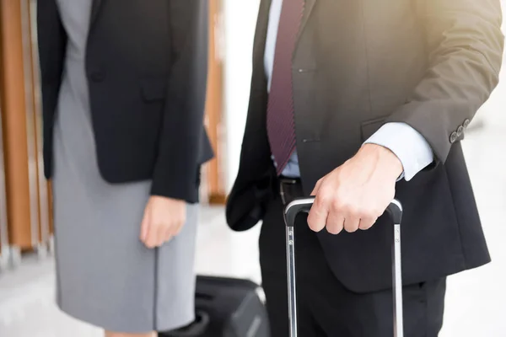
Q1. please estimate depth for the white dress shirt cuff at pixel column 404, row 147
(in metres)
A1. 1.107 m

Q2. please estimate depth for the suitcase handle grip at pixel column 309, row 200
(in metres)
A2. 1.108 m

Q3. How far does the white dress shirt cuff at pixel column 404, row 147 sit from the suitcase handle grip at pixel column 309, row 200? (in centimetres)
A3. 14.4 cm

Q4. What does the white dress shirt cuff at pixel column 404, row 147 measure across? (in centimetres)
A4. 8.0 cm

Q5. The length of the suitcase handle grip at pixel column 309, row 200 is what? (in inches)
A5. 6.1 in

